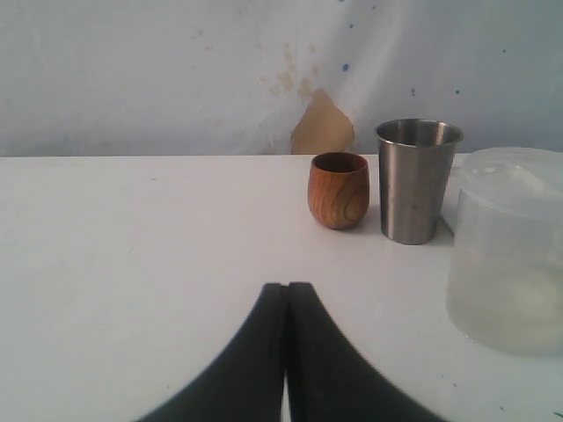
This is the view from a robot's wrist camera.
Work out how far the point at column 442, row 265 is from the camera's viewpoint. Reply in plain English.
Looking through the camera, the point at column 442, row 265 is about 17.3 in away.
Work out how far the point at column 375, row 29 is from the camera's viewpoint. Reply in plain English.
Looking through the camera, the point at column 375, row 29 is about 26.1 in away.
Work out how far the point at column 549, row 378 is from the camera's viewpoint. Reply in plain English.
Looking through the camera, the point at column 549, row 378 is about 12.4 in away.
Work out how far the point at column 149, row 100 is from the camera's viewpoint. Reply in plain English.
Looking through the camera, the point at column 149, row 100 is about 28.6 in away.
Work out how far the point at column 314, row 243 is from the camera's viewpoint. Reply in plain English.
Looking through the camera, the point at column 314, row 243 is about 19.1 in away.
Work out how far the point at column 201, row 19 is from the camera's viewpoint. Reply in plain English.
Looking through the camera, the point at column 201, row 19 is about 26.0 in away.
